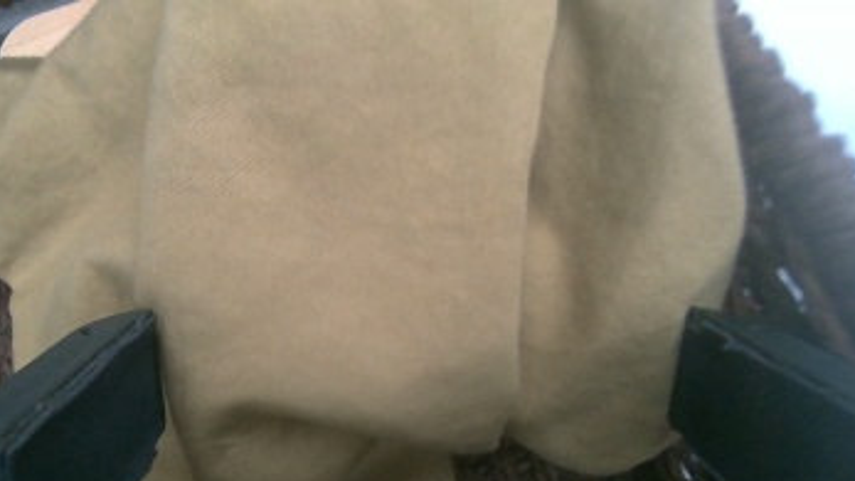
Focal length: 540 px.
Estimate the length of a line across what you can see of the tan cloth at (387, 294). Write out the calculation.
Actual span ≈ 14.7 cm
Opposite edges: (13, 294), (718, 294)
Apparent span = 718 - 13 = 705 px
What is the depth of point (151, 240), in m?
0.087
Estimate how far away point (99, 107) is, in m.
0.118
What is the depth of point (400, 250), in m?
0.090
